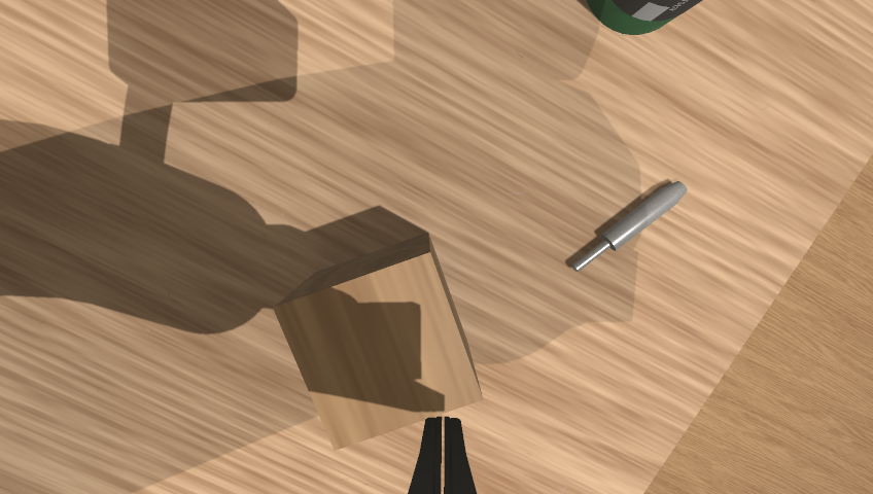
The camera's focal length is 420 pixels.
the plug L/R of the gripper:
right
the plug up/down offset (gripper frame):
up by 6 centimeters
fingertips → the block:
3 centimeters
